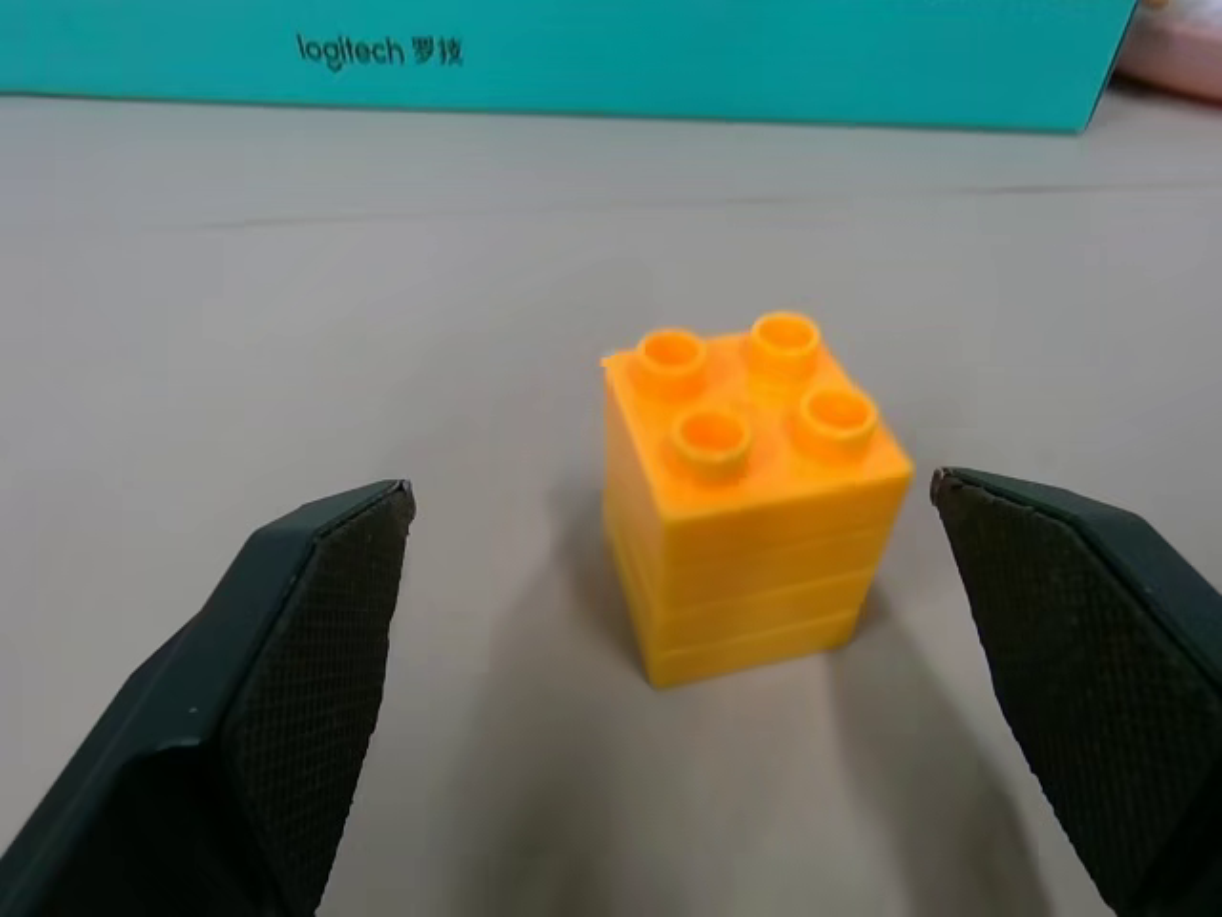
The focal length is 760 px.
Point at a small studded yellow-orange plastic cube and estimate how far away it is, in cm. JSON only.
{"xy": [749, 497], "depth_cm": 9.0}
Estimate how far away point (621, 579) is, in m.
0.125
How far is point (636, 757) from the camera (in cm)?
10.3
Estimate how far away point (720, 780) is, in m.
0.101
